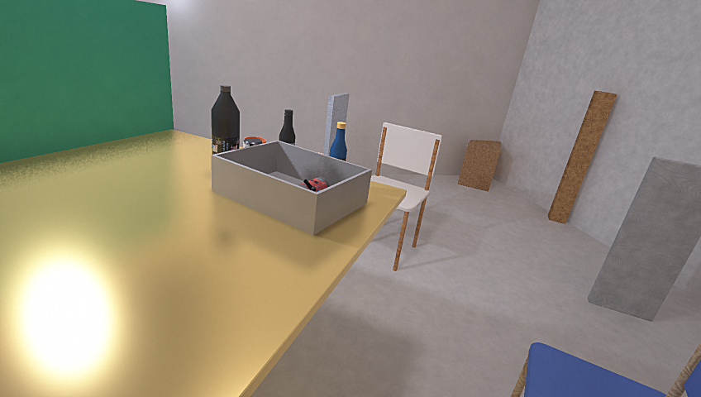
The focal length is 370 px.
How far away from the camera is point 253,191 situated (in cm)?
106.7

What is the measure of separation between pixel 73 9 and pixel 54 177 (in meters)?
0.58

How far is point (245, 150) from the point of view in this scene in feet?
4.01

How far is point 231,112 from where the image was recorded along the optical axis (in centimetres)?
116.1

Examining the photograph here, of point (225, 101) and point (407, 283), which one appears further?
point (407, 283)

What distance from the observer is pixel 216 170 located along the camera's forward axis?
112.8 centimetres

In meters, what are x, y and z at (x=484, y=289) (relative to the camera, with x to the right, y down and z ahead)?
(0.857, 0.582, 2.350)

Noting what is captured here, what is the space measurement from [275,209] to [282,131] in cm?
41.8

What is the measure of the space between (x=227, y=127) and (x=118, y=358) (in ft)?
2.52

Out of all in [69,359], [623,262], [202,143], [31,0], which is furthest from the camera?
[623,262]

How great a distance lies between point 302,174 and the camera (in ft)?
4.38

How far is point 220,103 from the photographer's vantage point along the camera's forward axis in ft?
3.78

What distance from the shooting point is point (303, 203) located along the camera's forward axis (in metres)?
0.98

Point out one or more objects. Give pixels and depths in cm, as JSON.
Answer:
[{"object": "bottle", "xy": [225, 122], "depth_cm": 116.3}]

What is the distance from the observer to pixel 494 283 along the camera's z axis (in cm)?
243.4

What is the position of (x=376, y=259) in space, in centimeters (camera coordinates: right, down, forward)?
(17.8, 41.6, 252.1)

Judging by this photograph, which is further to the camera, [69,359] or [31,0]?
[31,0]

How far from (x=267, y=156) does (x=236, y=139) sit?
0.14 meters
